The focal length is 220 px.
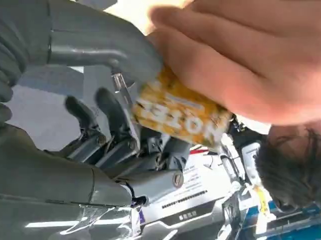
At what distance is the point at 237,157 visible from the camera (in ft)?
6.549

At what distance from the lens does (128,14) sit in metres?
0.496

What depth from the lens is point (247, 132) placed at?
1868 mm

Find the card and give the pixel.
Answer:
[179, 114]

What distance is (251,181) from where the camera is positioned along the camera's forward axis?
1.795 meters
